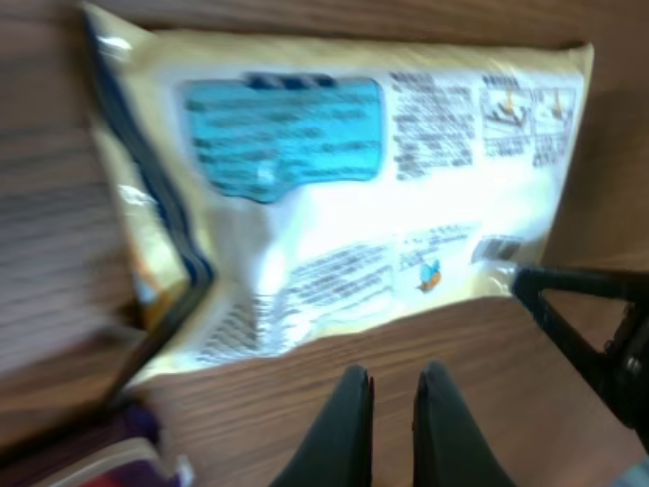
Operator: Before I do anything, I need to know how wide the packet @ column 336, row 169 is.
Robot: Close to 10.9cm.
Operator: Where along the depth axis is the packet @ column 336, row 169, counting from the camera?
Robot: Depth: 15.5cm.
